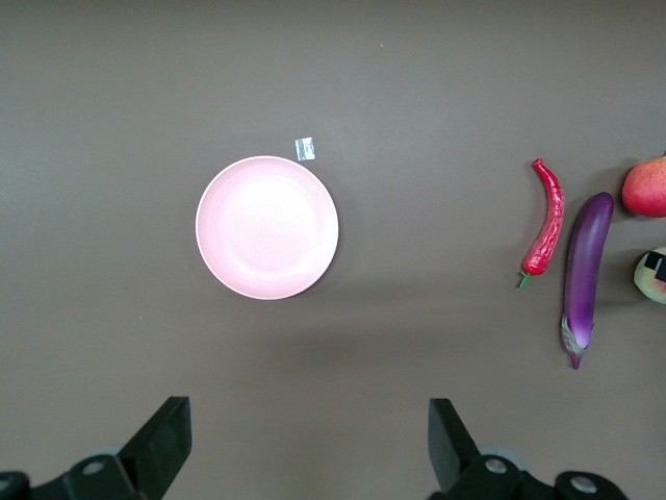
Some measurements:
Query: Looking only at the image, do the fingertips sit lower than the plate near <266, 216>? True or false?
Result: True.
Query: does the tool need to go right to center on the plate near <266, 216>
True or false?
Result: false
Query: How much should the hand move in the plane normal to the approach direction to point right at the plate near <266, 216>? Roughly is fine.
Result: It's 3 inches to the left and 3 inches up.
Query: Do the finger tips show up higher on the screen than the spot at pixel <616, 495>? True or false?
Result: True.
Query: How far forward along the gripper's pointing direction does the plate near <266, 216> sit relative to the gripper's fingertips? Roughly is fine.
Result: 16 inches more.
